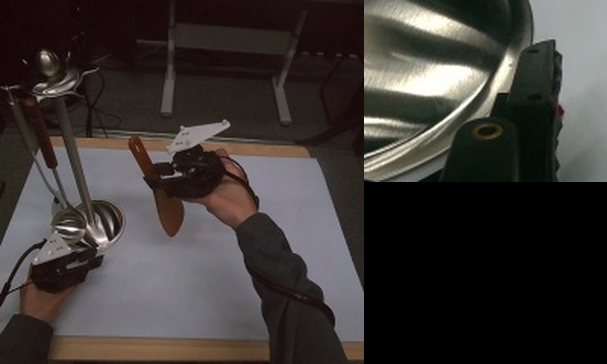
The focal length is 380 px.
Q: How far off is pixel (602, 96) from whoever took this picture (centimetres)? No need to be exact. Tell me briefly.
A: Approximately 14 centimeters.
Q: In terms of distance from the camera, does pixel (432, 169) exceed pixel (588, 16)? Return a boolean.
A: false
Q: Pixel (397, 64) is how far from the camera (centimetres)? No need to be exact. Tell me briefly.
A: Roughly 15 centimeters.
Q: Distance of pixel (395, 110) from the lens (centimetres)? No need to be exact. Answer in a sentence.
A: It's about 14 centimeters away.
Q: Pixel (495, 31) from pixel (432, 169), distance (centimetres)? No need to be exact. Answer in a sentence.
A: That's roughly 6 centimeters.
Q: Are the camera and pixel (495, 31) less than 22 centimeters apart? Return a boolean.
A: true
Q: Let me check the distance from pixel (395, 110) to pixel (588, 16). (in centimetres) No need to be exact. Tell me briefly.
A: Approximately 9 centimeters.
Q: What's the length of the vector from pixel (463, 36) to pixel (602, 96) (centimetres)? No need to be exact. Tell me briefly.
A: About 6 centimeters apart.
